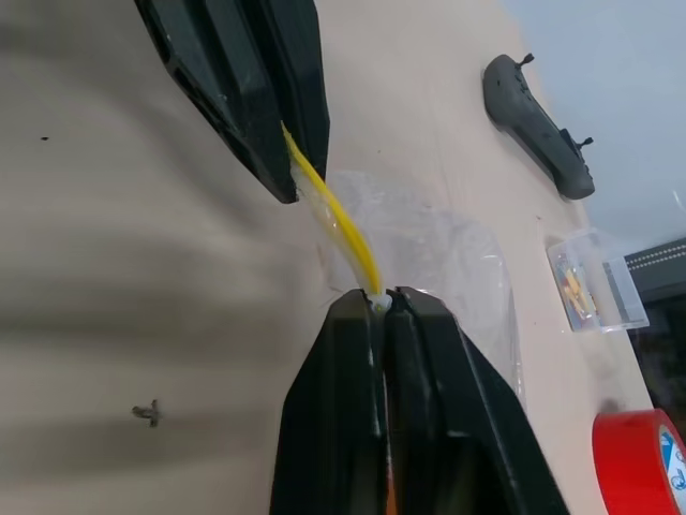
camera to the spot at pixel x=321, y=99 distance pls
0.103 m.

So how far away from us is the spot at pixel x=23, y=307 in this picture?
0.104 m.

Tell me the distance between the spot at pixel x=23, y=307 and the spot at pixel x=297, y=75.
0.088 m.

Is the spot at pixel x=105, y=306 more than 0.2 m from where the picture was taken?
No.

